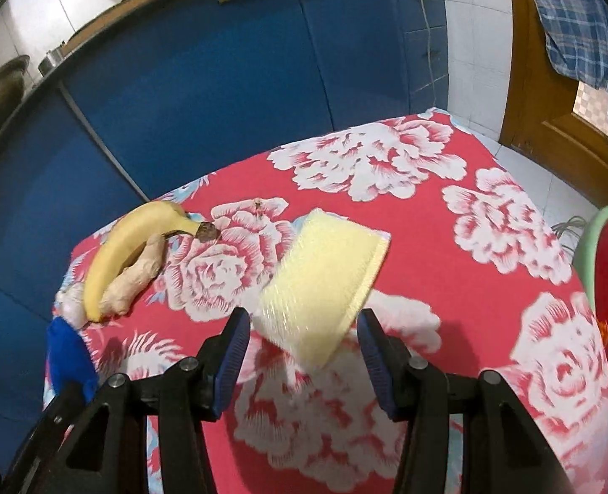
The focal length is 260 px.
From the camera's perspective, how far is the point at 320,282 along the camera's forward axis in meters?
0.14

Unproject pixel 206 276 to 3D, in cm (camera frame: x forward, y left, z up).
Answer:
(18.5, 7.4, -2.2)

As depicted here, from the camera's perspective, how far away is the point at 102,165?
1.067 feet

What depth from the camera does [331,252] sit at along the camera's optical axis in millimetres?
146

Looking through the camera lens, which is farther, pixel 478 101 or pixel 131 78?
pixel 478 101

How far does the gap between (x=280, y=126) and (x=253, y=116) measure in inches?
2.95

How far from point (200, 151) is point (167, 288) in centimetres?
34.5

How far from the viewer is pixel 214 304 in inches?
6.69

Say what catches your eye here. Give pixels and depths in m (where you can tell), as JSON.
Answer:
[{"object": "pale yellow sponge", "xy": [323, 272], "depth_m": 0.141}, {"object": "plaid cloth", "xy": [588, 41]}]

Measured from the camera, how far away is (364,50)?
1.721 ft

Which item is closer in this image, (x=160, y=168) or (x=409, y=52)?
(x=160, y=168)

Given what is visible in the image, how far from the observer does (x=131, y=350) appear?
6.51 inches

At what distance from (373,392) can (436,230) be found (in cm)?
10.9

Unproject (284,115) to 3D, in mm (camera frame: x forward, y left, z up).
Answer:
(518, 43, 290)

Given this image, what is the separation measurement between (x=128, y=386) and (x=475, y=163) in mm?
265

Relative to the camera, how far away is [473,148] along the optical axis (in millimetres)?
190

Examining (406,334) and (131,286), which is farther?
(131,286)

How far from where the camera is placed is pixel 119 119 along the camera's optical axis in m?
0.30
